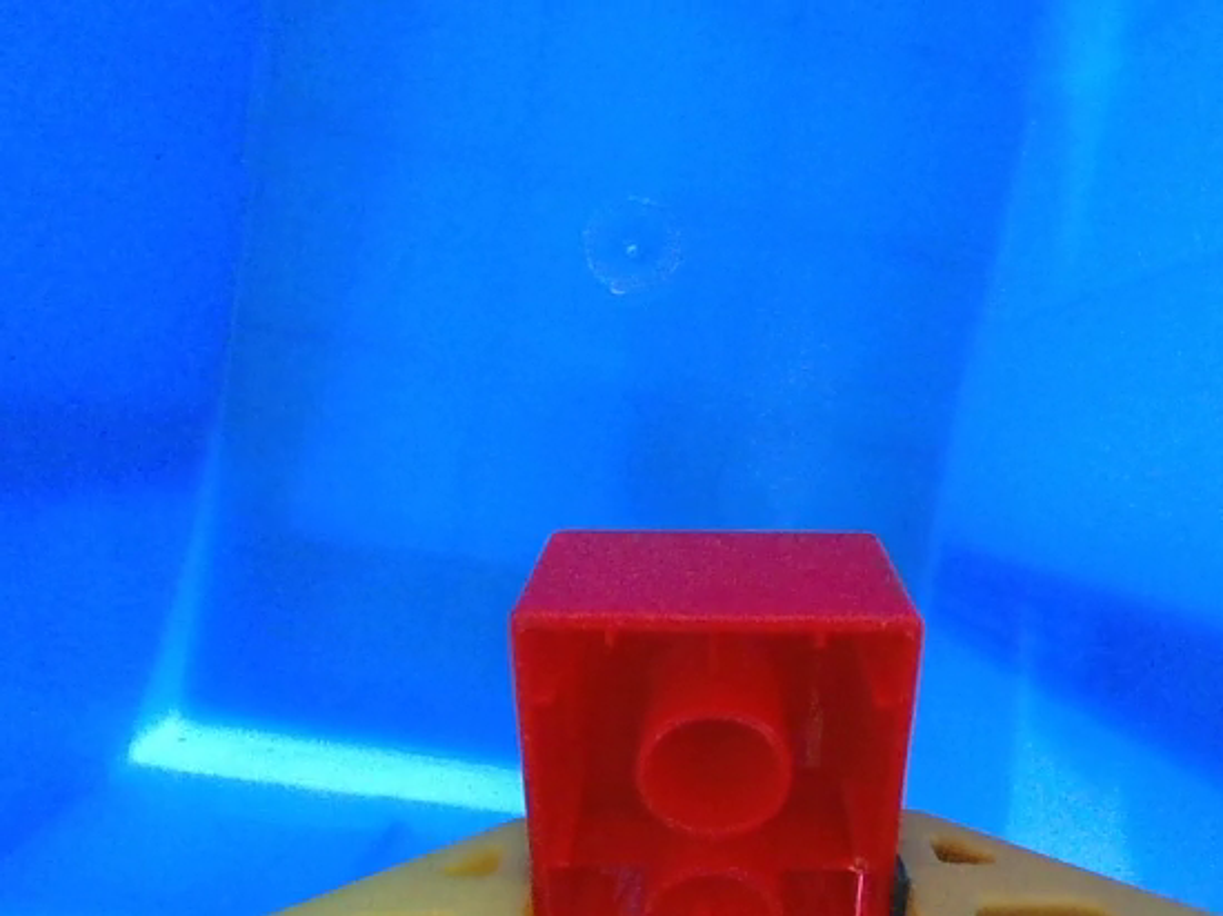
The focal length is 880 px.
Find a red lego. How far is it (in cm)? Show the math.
Location: (717, 745)
Endpoints: (528, 799), (901, 799)
Size in pixels = 901 - 528 = 373 px
Physical size ≈ 3.1 cm
Depth = focal length · physical size / size in pixels = 880 · 3.1 / 373 = 7.3 cm
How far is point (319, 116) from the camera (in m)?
0.14
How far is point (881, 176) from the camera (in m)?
0.15
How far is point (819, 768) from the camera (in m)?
0.08
